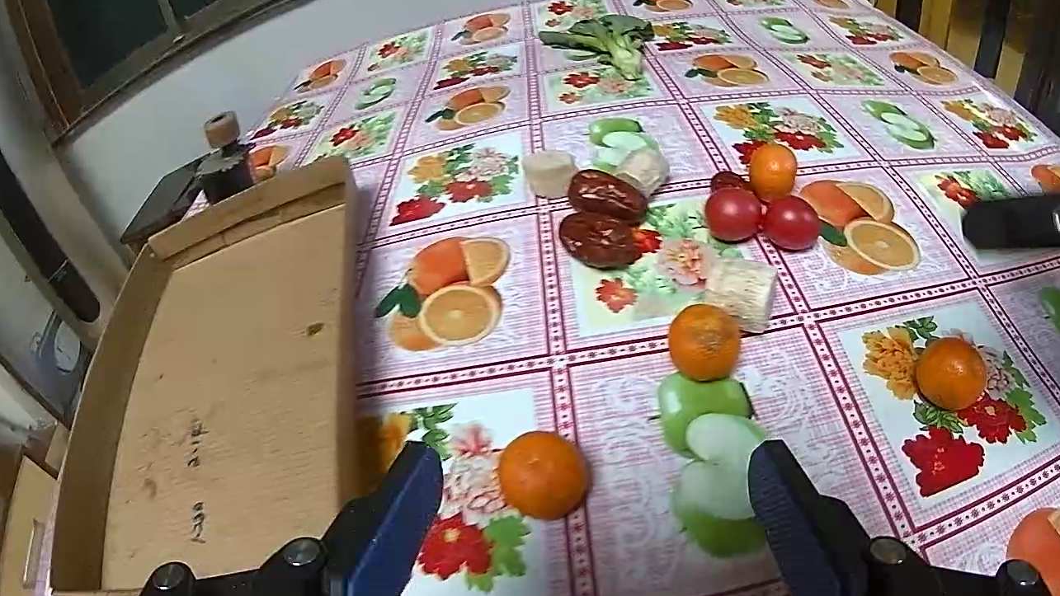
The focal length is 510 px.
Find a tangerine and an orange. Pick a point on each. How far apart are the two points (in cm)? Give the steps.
Tangerine: pixel (704, 334), depth ≈ 20.5 cm
Orange: pixel (544, 471), depth ≈ 17.6 cm
Gap across the image ≈ 7.9 cm
Depth gap = 20.5 − 17.6 = 2.9 cm
Distance = √(gap across the image² + depth gap²) = √(7.9² + 2.9²) = 8.4 cm
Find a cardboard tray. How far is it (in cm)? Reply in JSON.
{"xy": [209, 452], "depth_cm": 20.7}
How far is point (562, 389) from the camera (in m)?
0.226
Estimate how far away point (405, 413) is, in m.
0.224
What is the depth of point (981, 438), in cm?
17.4
